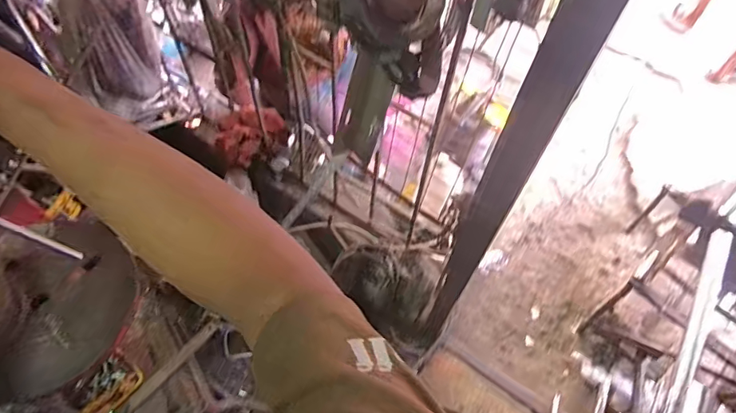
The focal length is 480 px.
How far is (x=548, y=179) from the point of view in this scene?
1.961 metres

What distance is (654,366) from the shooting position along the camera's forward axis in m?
1.426

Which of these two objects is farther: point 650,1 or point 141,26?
point 650,1

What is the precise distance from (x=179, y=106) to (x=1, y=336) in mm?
900

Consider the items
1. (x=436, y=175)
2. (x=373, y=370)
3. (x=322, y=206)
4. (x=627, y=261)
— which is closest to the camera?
(x=373, y=370)

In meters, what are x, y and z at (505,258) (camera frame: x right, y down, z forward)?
(0.514, 0.195, 1.779)

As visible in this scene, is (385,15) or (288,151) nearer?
(385,15)

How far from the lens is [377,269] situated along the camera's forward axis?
1259 millimetres

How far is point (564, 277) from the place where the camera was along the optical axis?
178.2 cm

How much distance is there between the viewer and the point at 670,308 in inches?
56.60

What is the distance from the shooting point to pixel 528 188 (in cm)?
193.7

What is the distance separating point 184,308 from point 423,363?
747 millimetres

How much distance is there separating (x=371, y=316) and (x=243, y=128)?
2.015 ft

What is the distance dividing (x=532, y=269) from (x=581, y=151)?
2.004ft

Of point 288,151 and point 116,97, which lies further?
point 288,151

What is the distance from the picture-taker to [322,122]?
1.022 metres

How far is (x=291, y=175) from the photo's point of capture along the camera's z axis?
1.310 meters

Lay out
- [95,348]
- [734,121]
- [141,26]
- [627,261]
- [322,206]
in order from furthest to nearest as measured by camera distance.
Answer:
[734,121]
[627,261]
[322,206]
[141,26]
[95,348]

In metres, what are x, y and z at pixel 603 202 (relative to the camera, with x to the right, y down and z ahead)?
(0.969, -0.017, 1.957)

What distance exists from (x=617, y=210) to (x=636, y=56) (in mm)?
836

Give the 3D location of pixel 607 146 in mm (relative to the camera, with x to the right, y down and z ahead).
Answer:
(1038, -261, 2072)

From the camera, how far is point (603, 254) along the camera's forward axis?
71.57 inches

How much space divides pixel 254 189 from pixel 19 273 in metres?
0.660
